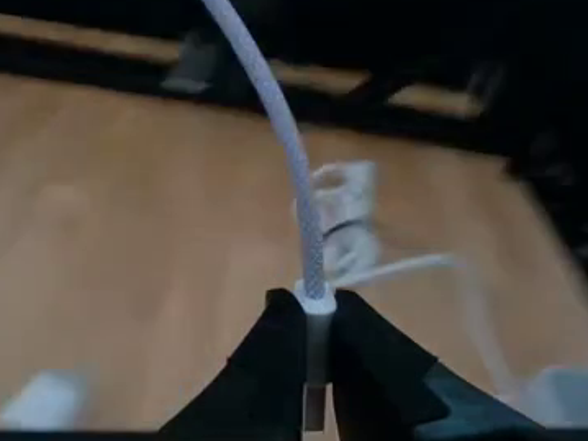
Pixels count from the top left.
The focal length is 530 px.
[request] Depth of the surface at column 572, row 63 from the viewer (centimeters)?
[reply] 63.3
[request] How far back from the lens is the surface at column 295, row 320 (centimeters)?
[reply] 9.0
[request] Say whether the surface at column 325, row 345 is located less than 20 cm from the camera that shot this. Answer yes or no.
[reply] yes
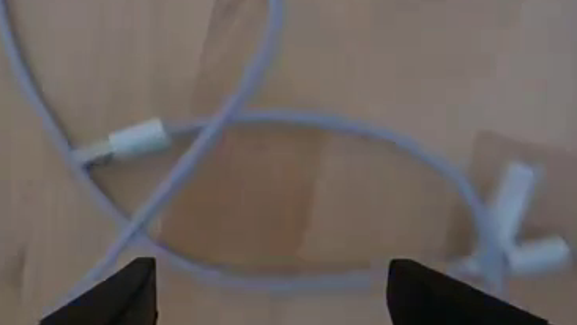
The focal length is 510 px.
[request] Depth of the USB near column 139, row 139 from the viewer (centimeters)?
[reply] 15.5
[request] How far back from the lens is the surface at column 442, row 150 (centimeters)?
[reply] 16.2
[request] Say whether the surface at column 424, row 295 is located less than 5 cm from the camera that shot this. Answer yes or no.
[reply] no
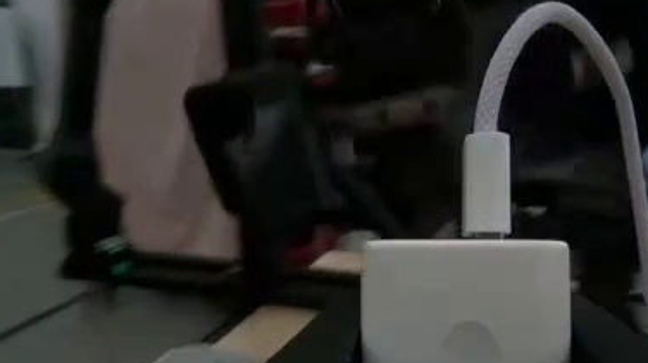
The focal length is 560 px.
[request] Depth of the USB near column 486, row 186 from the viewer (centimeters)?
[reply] 9.1
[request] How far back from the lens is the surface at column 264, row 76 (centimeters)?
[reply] 22.9
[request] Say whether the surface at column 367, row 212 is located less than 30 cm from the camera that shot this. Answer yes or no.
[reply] yes
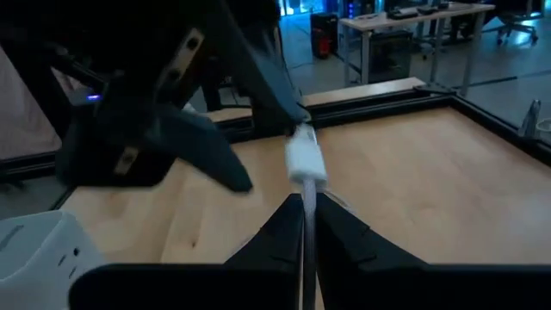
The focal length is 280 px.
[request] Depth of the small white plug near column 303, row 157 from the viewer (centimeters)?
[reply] 10.2
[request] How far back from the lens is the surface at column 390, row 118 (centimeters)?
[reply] 54.3
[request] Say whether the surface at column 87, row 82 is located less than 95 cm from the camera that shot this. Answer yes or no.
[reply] yes
